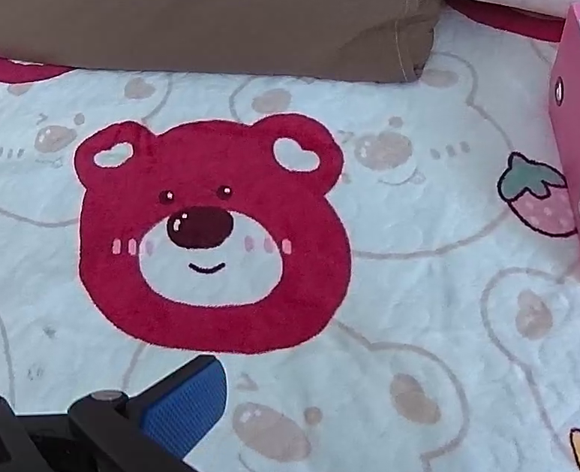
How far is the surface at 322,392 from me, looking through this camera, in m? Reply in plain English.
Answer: The camera is 0.366 metres from the surface at 322,392.
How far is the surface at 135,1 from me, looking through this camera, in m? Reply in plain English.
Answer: The camera is 0.493 metres from the surface at 135,1.
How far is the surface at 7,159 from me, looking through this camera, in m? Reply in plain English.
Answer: The camera is 0.517 metres from the surface at 7,159.
